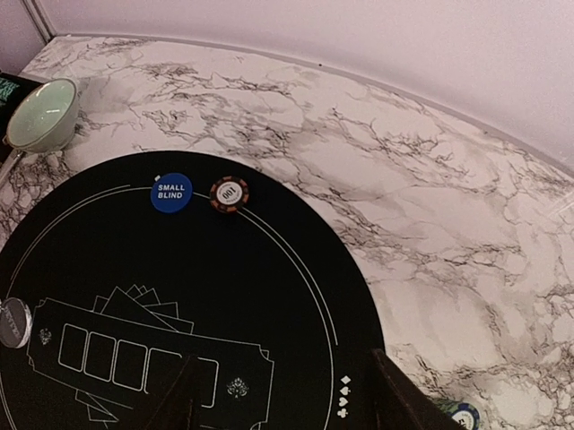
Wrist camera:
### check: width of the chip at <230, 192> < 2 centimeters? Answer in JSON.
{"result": false}

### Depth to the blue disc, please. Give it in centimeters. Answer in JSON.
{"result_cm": 32.5}

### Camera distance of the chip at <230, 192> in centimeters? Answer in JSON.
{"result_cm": 31.3}

